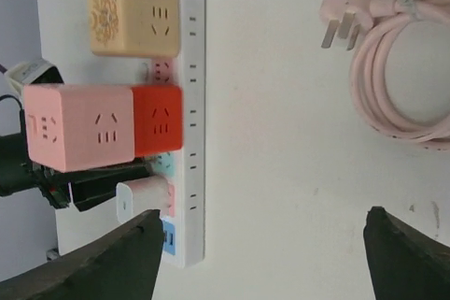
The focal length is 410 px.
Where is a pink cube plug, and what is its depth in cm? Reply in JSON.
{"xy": [80, 116], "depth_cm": 29.5}
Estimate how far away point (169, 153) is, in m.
0.392
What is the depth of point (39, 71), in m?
0.425
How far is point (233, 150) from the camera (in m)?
0.378
